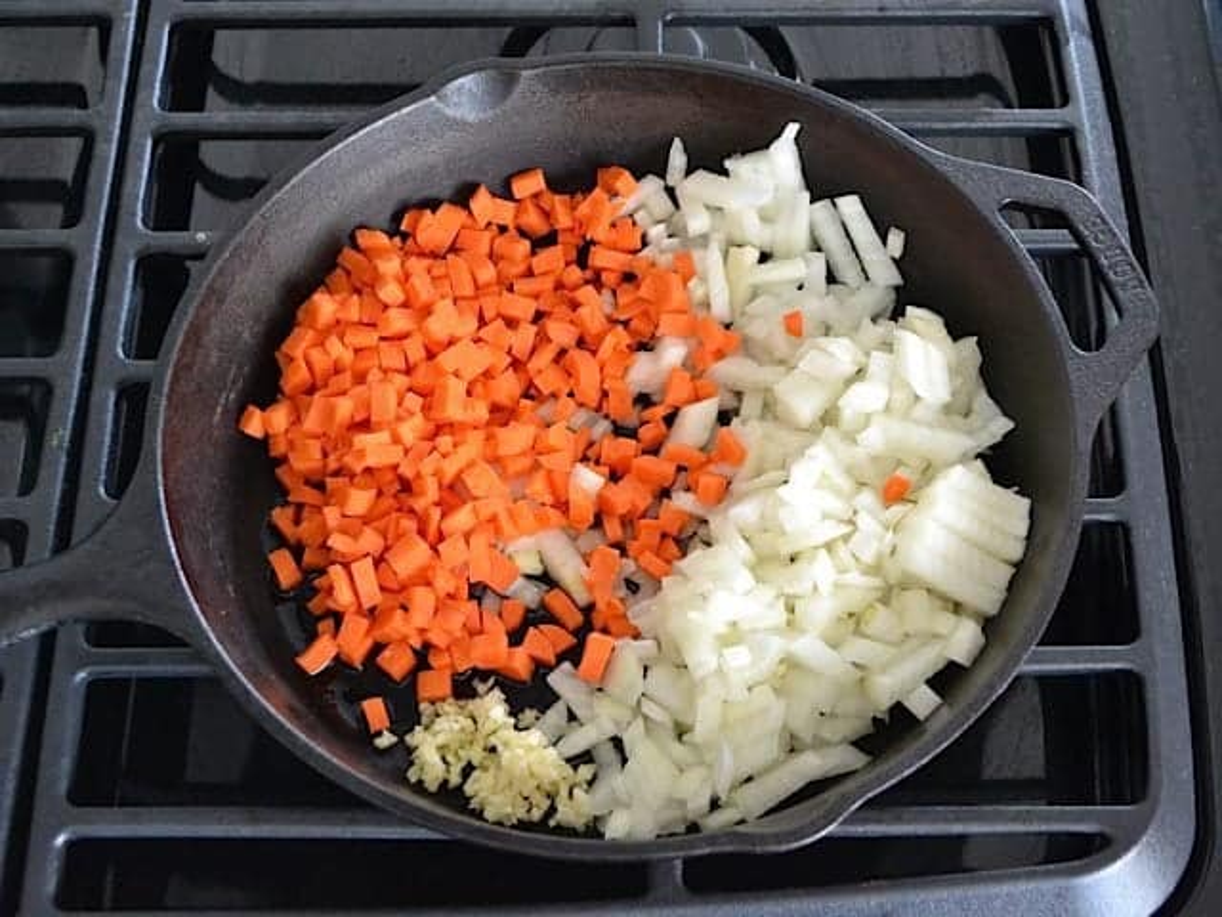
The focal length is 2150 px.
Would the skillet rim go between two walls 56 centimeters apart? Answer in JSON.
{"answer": true}
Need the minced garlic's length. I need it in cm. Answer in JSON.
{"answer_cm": 6.0}
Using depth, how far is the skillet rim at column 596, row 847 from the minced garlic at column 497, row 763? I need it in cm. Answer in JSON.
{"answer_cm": 7.5}
